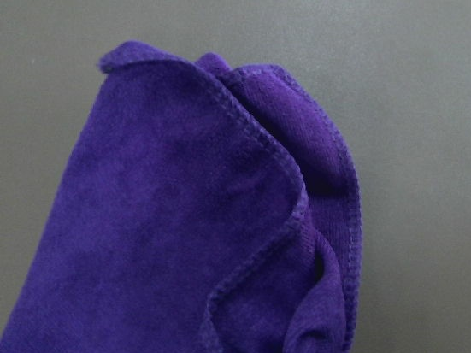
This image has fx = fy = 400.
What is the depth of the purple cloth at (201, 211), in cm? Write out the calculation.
Physical size ≈ 12.8 cm
Edges: (50, 211), (359, 211)
Size in pixels = 359 - 50 = 309 px
Depth = focal length * physical size / size in pixels = 400 * 12.8 / 309 = 16.6 cm
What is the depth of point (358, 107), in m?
0.19
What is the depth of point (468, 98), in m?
0.20
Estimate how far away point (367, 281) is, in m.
0.17
